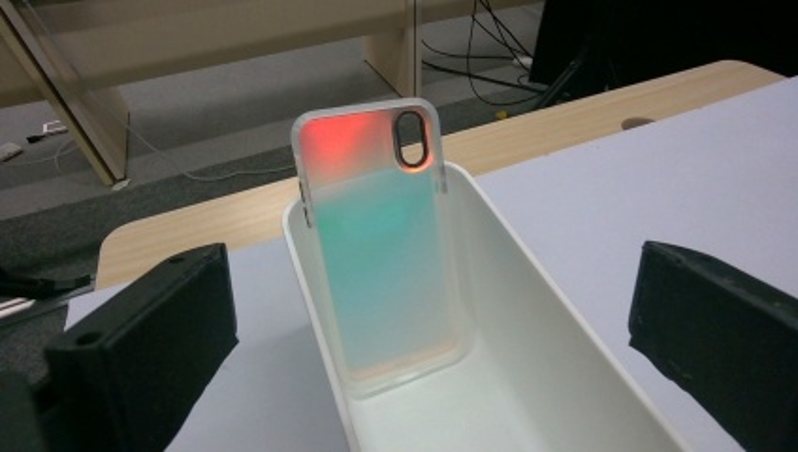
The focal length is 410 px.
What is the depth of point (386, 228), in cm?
22.3
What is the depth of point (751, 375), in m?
0.07
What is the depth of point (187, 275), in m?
0.07
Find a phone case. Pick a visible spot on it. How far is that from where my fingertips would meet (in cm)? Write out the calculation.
Where the fingertips would meet: at (433, 253), depth: about 11.4 cm
Phone case: at (373, 187), depth: about 21.5 cm
Forward = object depth - fingertip depth = 21.5 - 11.4 = 10.1 cm
Right of the fingertips: about -2.3 cm
Down from the fingertips: about -2.8 cm
Distance = sqrt(forward^2 + right^2 + down^2) = sqrt(10.1^2 + (-2.3)^2 + (-2.8)^2) = 10.7 cm
